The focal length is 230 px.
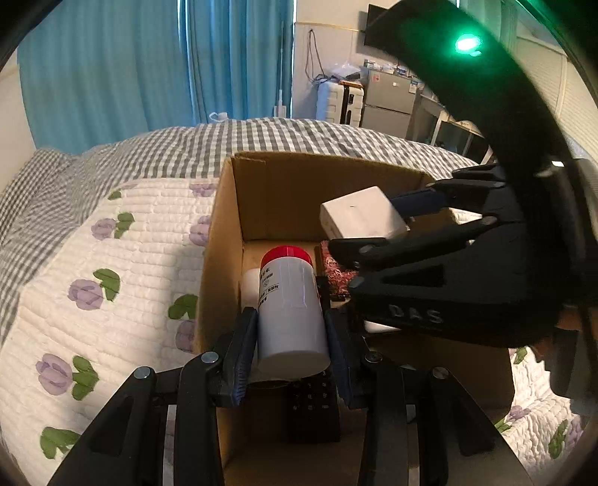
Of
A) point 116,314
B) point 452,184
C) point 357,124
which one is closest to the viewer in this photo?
point 452,184

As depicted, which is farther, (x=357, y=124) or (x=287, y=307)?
(x=357, y=124)

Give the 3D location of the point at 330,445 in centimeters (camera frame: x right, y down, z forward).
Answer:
(3.2, 14.9, 13.2)

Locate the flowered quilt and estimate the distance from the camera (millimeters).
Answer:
(112, 299), 183 millimeters

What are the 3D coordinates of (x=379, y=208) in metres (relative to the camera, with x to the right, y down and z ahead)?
(0.067, -0.035, 0.160)

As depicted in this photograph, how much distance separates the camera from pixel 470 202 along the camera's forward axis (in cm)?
10.7

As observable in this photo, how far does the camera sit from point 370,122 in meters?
1.45

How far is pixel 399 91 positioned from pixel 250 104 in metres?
1.27

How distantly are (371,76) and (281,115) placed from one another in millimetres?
911

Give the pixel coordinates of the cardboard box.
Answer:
(224,239)

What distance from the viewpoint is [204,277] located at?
106mm

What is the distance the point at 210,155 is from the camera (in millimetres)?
327

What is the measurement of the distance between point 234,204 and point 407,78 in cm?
180.4

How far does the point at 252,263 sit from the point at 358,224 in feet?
0.40

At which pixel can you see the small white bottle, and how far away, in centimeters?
(249, 284), 18.9 centimeters

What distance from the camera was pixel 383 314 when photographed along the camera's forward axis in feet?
0.26

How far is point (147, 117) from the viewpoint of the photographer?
1050mm

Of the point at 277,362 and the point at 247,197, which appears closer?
the point at 277,362

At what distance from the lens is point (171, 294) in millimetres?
205

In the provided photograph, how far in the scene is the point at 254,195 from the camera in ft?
0.66

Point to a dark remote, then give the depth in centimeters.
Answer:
(312, 404), 14.6 centimeters
